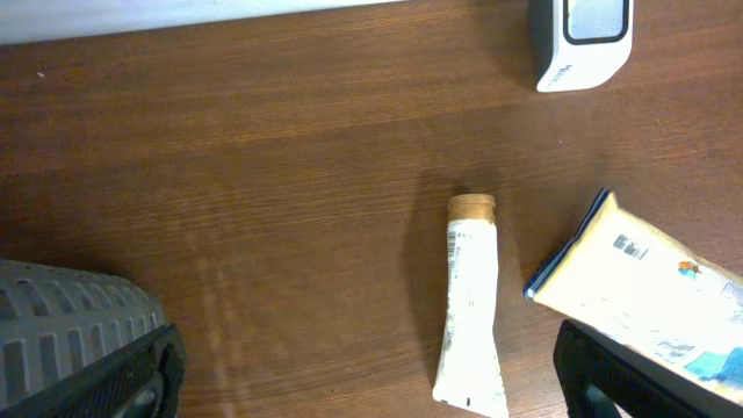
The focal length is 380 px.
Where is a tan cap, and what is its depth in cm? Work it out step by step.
Position in the image: (470, 207)
Edges: (448, 208), (493, 208)
Size in pixels = 493 - 448 = 45 px
Actual size ≈ 4.4 cm
Depth = focal length * actual size / size in pixels = 380 * 4.4 / 45 = 37.2 cm
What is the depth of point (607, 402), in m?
0.082
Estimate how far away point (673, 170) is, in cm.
45.2
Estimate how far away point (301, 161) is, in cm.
42.1
